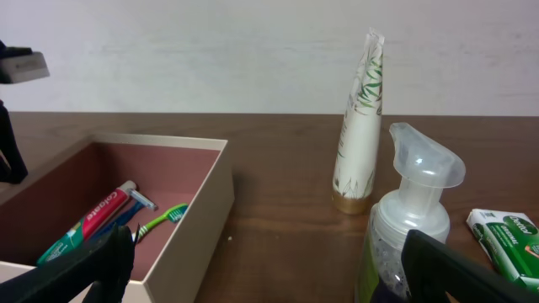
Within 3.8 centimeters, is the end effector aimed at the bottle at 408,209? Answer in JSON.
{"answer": false}
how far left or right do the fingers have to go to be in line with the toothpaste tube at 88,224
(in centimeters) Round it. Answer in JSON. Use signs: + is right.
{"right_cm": -21}
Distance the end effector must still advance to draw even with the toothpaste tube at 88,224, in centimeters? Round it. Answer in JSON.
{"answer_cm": 17}
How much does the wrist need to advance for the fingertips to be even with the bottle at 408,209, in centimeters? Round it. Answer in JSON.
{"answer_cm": 6}
